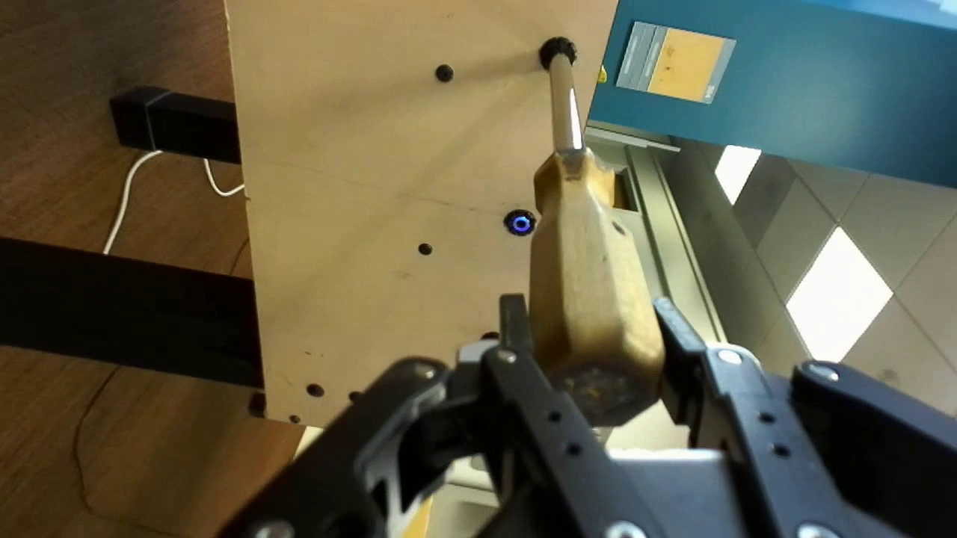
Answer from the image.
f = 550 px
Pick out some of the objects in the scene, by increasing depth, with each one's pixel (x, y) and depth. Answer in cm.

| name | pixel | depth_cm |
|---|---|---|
| wooden board | [386, 151] | 48.0 |
| black metal beam | [93, 305] | 67.0 |
| black metal beam | [146, 118] | 116.9 |
| wooden board | [685, 64] | 209.5 |
| blue panel | [801, 81] | 211.0 |

